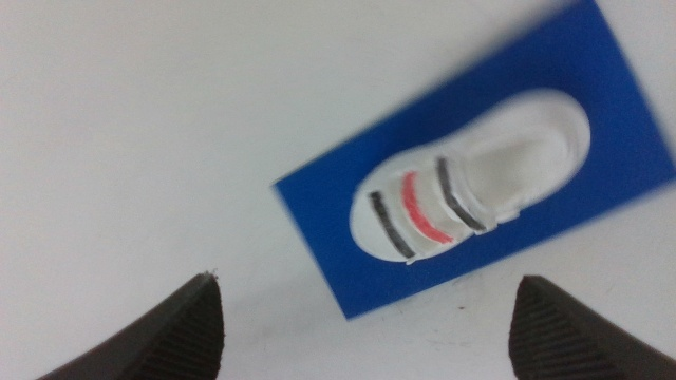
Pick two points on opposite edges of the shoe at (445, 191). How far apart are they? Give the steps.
Real size ≈ 13.4 cm
Opposite edges: (353, 238), (588, 119)
Size in the image = √((588 − 353)² + (238 − 119)²) = 263 px
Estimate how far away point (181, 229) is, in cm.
32.2
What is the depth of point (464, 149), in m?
0.222
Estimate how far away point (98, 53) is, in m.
0.322
